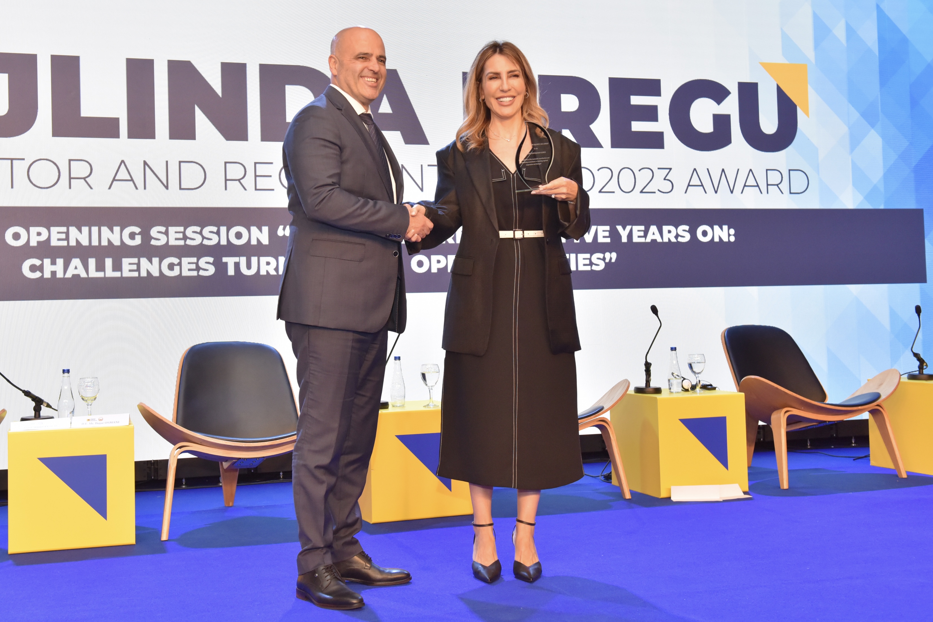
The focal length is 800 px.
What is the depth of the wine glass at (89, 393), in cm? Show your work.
Endpoints: (89, 377), (89, 415)
Real span ≈ 17.5 cm
Apparent span = 415 - 377 = 38 px
Depth = focal length × real span / apparent span = 800 × 17.5 / 38 = 368.4 cm
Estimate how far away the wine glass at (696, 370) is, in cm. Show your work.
Endpoints: (697, 353), (697, 390)
Real span ≈ 20.1 cm
Apparent span = 390 - 353 = 37 px
Depth = focal length × real span / apparent span = 800 × 20.1 / 37 = 434.6 cm
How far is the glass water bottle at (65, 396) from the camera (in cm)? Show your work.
Endpoints: (66, 368), (66, 417)
Real span ≈ 22.7 cm
Apparent span = 417 - 368 = 49 px
Depth = focal length × real span / apparent span = 800 × 22.7 / 49 = 370.6 cm
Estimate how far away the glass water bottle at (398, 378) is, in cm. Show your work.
Endpoints: (399, 355), (397, 407)
Real span ≈ 26.6 cm
Apparent span = √((399 - 397)² + (407 - 355)²) = 52 px
Depth = focal length × real span / apparent span = 800 × 26.6 / 52 = 409.2 cm
